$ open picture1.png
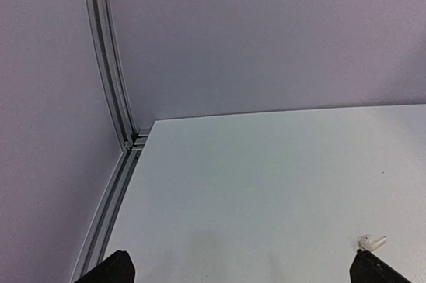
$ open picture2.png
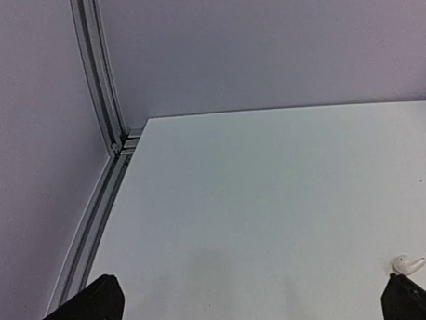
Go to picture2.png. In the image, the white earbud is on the right.
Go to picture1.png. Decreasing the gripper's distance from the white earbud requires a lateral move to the right.
